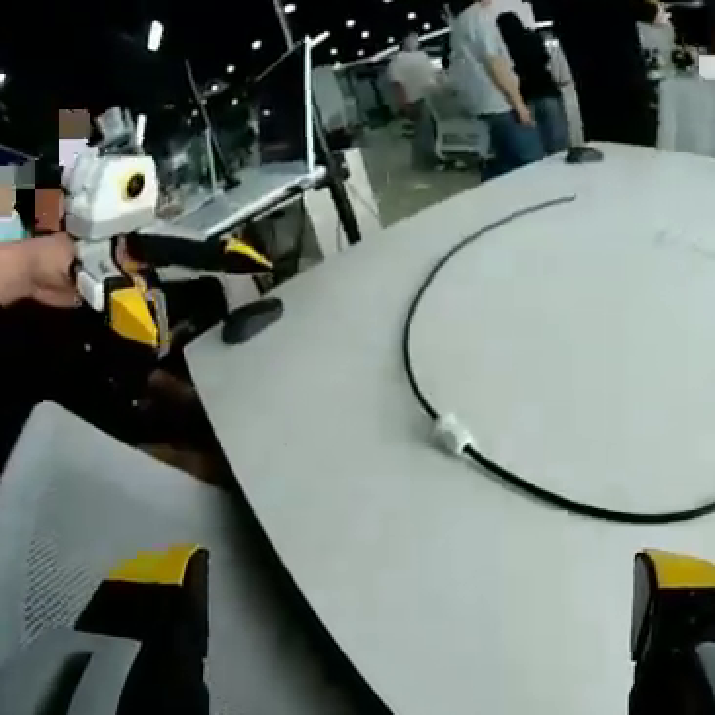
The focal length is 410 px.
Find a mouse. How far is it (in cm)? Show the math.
Position in the image: (245, 321)
Edges: (220, 335), (282, 304)
Span in pixels = √((282 - 220)² + (335 - 304)²) = 69 px
Physical span ≈ 9.7 cm
Depth = focal length · physical span / span in pixels = 410 · 9.7 / 69 = 57.6 cm
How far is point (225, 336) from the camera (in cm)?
53.5
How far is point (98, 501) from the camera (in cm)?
25.7
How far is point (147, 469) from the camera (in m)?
0.338
